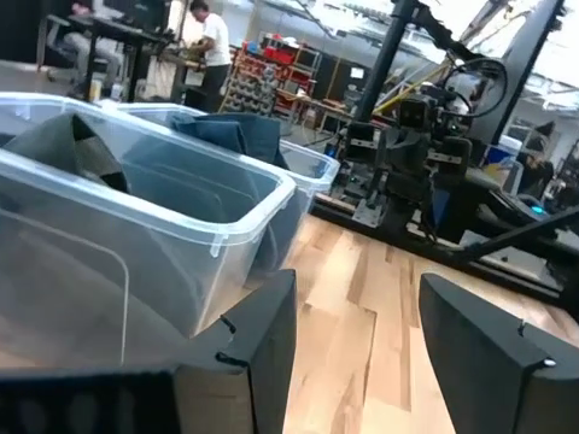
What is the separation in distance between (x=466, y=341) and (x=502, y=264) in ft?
2.31

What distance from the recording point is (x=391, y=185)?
67.4cm

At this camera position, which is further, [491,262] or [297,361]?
[491,262]

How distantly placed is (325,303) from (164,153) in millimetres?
247

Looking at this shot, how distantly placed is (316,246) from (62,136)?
1.238 feet

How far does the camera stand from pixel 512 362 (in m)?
0.06

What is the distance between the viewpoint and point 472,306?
79 millimetres

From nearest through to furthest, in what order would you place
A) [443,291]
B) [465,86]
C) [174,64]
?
[443,291] → [465,86] → [174,64]

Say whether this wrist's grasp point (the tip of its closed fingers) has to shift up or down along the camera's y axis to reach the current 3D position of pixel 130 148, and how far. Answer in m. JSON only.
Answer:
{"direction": "up", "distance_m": 0.094}

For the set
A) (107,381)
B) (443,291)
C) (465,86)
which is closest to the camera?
(107,381)

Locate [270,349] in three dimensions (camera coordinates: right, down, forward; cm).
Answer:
(-0.3, 2.4, 7.2)

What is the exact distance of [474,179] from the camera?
871mm

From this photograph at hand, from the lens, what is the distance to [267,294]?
0.290 feet

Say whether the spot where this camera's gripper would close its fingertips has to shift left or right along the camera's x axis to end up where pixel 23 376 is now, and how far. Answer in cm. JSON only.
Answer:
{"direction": "left", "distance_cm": 4.5}

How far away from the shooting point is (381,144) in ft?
2.02

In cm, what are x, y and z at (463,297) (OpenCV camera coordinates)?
(3.9, 1.8, 8.4)

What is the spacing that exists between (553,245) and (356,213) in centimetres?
38.1

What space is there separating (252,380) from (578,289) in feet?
2.44

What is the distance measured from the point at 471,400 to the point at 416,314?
43.6 cm

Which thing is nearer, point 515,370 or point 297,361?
point 515,370

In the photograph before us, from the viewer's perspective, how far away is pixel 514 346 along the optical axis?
0.06 m

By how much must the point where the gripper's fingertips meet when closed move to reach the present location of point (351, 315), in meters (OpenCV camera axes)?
(0.051, 0.093, 0.335)

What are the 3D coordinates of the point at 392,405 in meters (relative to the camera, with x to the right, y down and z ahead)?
(0.088, 0.161, 0.324)

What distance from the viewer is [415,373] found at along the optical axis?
37.3 centimetres

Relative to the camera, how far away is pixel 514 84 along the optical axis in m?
0.82

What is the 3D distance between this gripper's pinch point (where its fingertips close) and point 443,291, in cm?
2.4

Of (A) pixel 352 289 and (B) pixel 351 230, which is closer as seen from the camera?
(A) pixel 352 289
